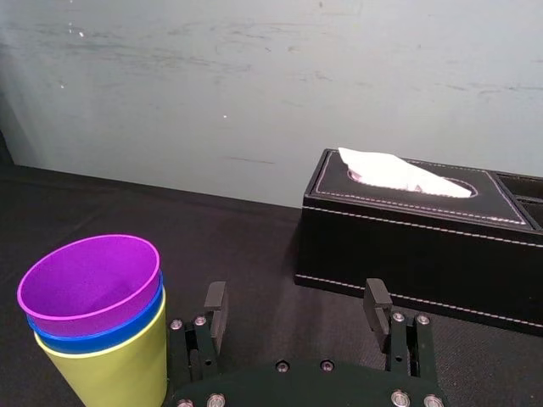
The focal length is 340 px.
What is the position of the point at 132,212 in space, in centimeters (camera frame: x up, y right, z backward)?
(-0.5, -17.9, -42.0)

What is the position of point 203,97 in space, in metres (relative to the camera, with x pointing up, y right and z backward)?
(0.227, -0.146, -0.682)

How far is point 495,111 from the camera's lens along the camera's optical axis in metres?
0.55

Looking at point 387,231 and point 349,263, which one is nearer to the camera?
point 387,231

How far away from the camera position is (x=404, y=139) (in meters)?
0.61

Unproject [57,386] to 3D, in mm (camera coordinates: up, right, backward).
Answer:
(-118, -145, -221)

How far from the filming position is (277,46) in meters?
0.60

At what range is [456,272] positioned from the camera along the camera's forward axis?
0.27 m

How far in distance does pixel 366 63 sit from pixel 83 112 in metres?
0.64

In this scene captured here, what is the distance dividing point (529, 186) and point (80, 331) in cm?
39.5

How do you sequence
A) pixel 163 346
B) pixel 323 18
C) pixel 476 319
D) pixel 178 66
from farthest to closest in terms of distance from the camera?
1. pixel 178 66
2. pixel 323 18
3. pixel 476 319
4. pixel 163 346

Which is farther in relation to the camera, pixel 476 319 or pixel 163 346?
pixel 476 319

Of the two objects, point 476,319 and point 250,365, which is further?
point 476,319

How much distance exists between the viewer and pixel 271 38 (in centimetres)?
59.5

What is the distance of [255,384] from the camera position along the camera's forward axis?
11.6 centimetres

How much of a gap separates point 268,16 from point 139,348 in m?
0.58

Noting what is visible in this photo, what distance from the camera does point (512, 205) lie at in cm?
27.1

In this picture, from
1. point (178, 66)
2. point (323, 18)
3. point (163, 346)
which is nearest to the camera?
point (163, 346)

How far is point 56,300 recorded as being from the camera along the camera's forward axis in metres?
0.18

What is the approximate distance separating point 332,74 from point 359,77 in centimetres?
4.8

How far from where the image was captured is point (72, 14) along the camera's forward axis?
0.67m

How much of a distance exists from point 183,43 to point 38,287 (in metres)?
0.60

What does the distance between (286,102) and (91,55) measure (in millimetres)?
435
